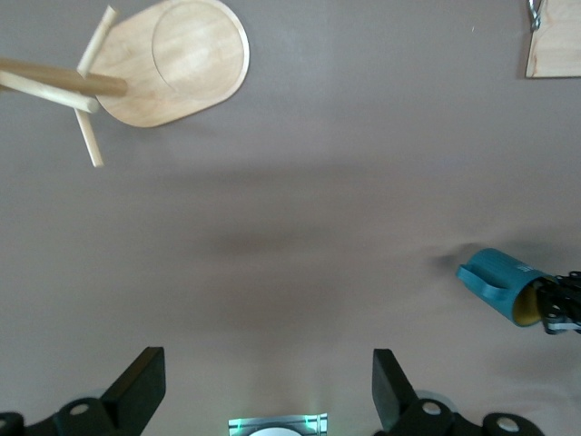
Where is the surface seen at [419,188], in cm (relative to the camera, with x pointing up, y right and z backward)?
(5.3, 20.0, -55.4)

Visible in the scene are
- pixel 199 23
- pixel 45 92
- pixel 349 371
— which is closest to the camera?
pixel 45 92

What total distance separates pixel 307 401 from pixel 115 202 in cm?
50.4

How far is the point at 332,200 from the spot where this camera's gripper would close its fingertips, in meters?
0.406

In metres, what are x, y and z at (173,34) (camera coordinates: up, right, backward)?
(0.245, -0.156, -0.455)

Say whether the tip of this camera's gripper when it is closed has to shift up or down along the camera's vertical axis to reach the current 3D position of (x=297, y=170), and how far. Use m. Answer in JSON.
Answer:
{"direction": "up", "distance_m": 0.140}

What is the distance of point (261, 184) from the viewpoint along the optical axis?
53.6 centimetres

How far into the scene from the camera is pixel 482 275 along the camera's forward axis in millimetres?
516

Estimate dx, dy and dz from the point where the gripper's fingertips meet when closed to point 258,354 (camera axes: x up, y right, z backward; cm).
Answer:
(-17.9, -5.3, -47.5)

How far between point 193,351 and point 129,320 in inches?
4.87

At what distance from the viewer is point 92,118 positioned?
492 millimetres

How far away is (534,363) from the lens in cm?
68.9

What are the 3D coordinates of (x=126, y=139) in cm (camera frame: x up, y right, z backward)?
(11.9, -24.0, -50.3)

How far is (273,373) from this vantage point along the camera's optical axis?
65.5 cm

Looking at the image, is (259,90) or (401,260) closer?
(259,90)

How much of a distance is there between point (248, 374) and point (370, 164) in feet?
1.437

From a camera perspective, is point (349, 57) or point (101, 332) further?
point (101, 332)

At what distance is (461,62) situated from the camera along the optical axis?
0.496 m

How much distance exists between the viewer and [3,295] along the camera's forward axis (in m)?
0.568

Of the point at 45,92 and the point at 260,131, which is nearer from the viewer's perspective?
the point at 45,92

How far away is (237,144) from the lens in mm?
515

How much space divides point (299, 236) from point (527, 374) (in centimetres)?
55.5

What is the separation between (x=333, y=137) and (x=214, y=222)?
224 mm

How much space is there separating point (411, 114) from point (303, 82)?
0.545 feet

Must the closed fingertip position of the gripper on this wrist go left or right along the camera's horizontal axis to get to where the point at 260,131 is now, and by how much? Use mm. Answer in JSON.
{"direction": "left", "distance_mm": 38}

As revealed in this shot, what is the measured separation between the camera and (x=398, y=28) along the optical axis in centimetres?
47.7

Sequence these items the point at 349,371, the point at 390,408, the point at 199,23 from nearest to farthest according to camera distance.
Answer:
1. the point at 390,408
2. the point at 199,23
3. the point at 349,371
